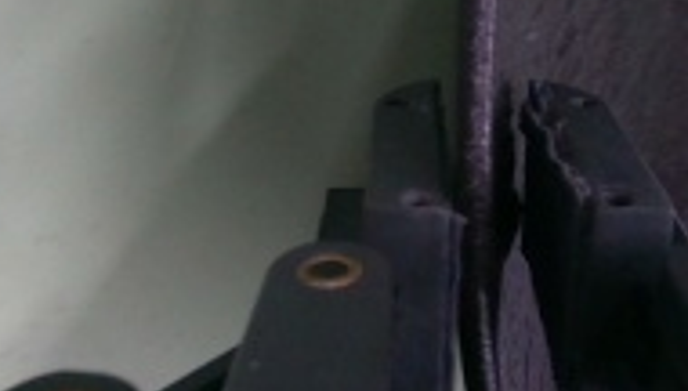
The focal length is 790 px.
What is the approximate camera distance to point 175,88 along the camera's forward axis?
127 millimetres

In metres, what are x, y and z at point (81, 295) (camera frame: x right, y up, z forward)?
(-0.040, -0.015, 0.127)

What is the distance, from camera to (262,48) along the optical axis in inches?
5.31

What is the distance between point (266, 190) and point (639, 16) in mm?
106

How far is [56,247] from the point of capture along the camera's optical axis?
12.3cm

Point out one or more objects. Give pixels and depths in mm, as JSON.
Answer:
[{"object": "tray", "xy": [19, 30], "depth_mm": 112}]

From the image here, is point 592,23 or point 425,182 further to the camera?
point 592,23

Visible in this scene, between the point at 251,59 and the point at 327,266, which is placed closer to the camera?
the point at 327,266

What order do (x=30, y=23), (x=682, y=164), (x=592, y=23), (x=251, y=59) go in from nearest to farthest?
(x=30, y=23)
(x=251, y=59)
(x=592, y=23)
(x=682, y=164)

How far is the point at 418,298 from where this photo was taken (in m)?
0.080

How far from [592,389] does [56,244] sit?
0.080m

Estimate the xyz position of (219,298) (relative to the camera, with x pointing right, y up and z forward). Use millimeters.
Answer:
(-21, -17, 142)

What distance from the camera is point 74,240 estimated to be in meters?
0.124

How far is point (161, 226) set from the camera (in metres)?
0.132

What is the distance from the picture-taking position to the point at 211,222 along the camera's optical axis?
0.137 meters

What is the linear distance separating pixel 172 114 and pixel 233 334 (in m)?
0.041

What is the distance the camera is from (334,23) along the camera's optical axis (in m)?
0.142

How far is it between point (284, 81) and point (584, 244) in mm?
75
